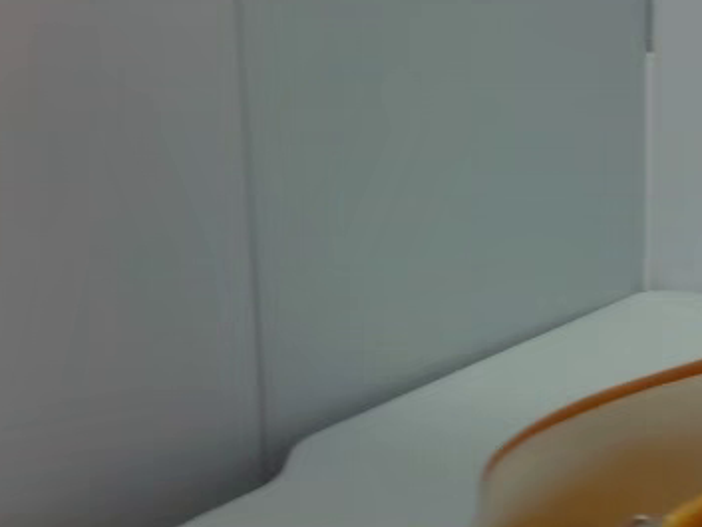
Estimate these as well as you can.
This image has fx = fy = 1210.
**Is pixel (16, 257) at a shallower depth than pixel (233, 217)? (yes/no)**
Yes

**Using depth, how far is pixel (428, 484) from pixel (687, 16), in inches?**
Estimated: 17.6 inches.

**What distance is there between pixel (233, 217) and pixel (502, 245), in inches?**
approx 9.3 inches

